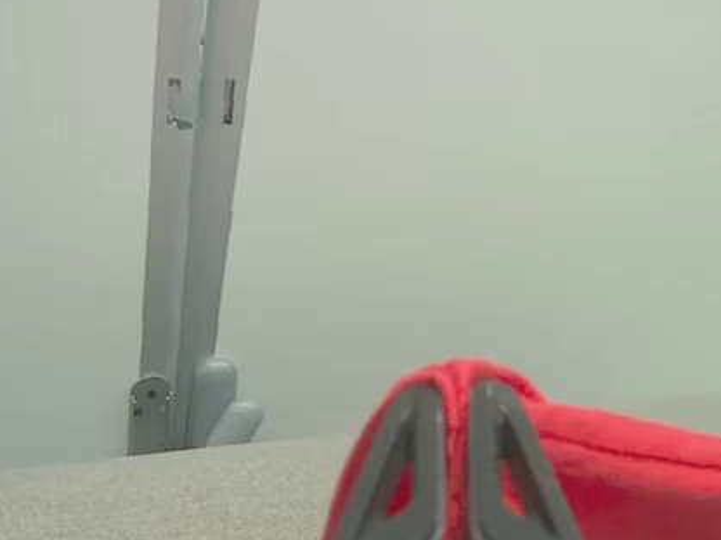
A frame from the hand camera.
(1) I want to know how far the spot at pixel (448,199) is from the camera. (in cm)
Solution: 82.7 cm.
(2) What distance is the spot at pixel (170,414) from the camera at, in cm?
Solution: 79.7 cm.
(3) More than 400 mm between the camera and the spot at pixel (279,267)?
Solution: Yes.
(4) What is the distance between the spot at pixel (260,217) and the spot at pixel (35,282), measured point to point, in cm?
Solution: 19.2 cm.
